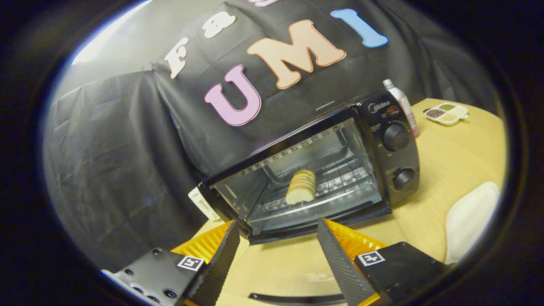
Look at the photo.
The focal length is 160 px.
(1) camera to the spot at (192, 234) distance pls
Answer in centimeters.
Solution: Approx. 68.3 cm
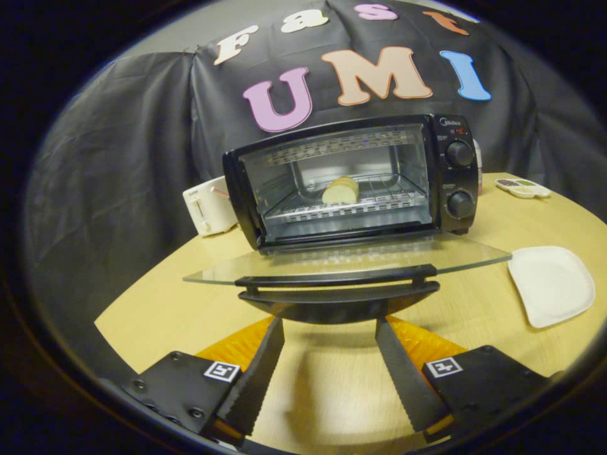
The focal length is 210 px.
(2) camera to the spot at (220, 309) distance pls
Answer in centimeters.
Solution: Approx. 23.8 cm
